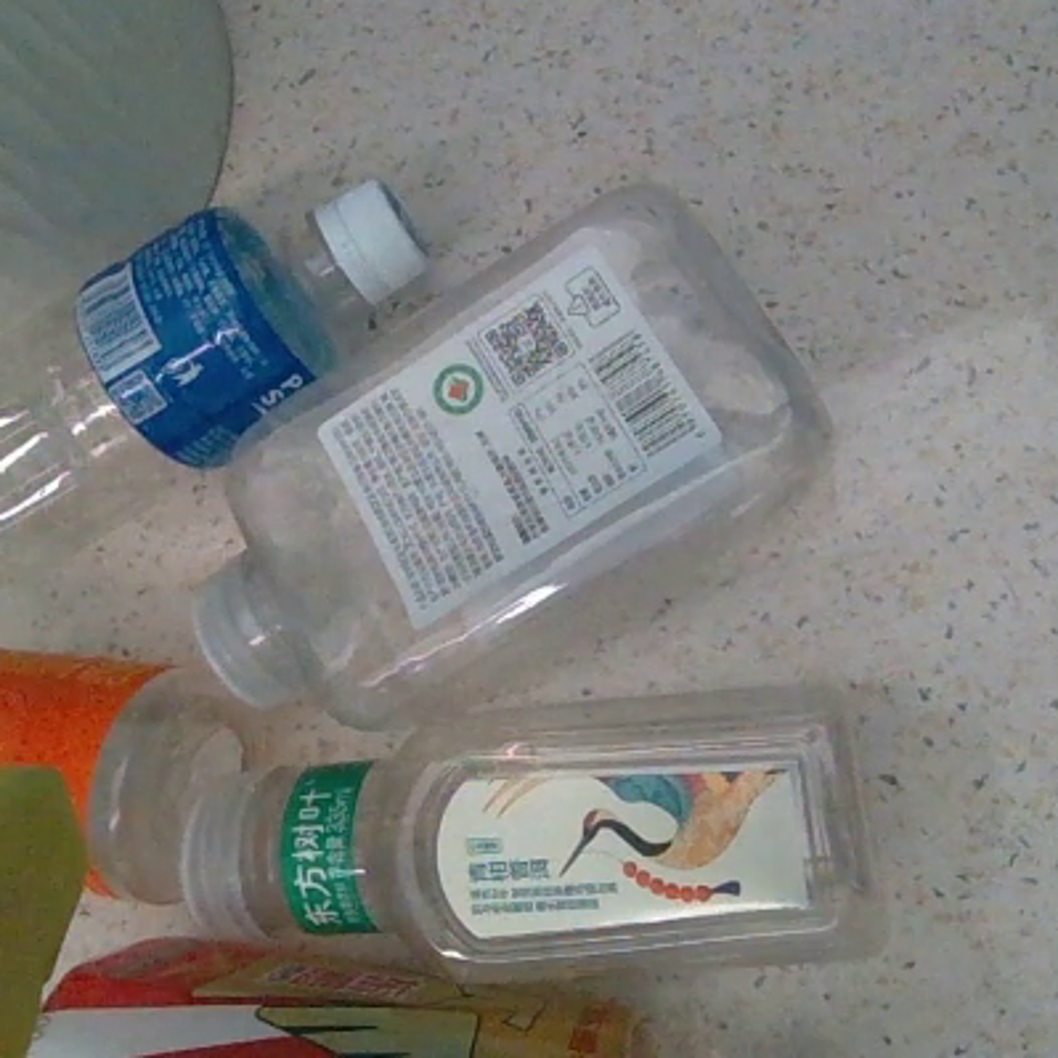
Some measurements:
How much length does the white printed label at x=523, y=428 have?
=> 3.2 inches.
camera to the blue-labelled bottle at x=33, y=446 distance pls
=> 10.8 inches.
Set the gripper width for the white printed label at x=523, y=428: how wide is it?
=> 2.3 inches.
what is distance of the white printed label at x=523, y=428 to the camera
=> 9.8 inches.
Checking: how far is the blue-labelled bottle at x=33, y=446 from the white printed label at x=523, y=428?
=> 5.3 inches.
